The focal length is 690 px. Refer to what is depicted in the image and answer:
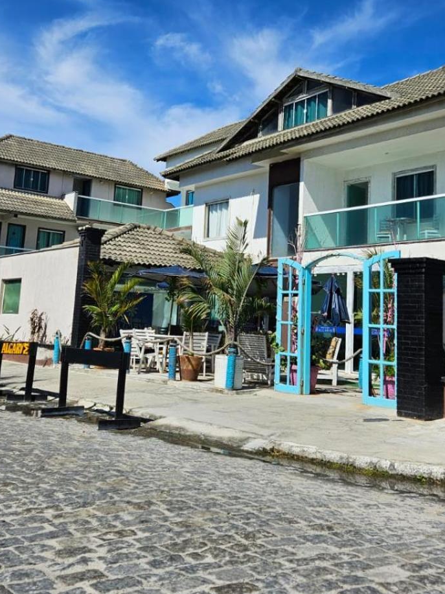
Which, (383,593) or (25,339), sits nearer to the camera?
(383,593)

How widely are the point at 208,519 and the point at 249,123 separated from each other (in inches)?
896

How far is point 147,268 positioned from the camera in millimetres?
20278

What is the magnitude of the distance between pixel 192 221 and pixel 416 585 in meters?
24.2

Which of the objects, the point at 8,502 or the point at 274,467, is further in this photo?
the point at 274,467

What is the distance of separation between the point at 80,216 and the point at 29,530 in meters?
33.3

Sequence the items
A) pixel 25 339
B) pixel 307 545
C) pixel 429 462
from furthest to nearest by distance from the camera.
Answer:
pixel 25 339, pixel 429 462, pixel 307 545

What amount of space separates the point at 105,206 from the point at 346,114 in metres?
19.3

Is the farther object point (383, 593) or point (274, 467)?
point (274, 467)

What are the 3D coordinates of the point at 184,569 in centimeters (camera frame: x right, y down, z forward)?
(-20, 142, 385)

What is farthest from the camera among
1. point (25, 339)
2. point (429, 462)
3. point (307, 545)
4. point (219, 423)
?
point (25, 339)

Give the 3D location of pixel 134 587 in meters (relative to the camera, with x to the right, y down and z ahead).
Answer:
(-0.43, 1.40, 3.56)

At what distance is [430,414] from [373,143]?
10.9 meters

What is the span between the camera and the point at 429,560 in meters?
4.34

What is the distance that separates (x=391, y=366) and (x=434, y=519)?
22.8ft

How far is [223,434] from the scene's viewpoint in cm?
919

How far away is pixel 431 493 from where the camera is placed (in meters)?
6.79

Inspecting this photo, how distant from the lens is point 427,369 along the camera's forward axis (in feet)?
34.3

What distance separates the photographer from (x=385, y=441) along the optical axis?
8670mm

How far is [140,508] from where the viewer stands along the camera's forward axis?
5.08 metres

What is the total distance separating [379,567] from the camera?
4.09 meters

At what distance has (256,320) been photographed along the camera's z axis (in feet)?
67.9

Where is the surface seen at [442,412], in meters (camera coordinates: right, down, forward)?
(3.27, 1.69, 10.59)
